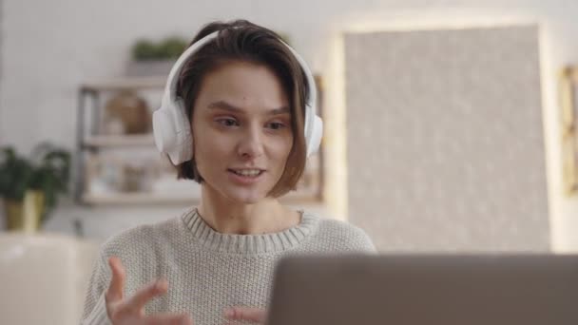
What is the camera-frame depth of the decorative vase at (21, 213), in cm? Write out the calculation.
Opposite edges: (30, 189), (30, 232)
Physical size across the view ≈ 18.3 cm
Apparent size = 232 - 189 = 43 px
Focal length ≈ 720 px
Depth = focal length * physical size / apparent size = 720 * 18.3 / 43 = 306.4 cm
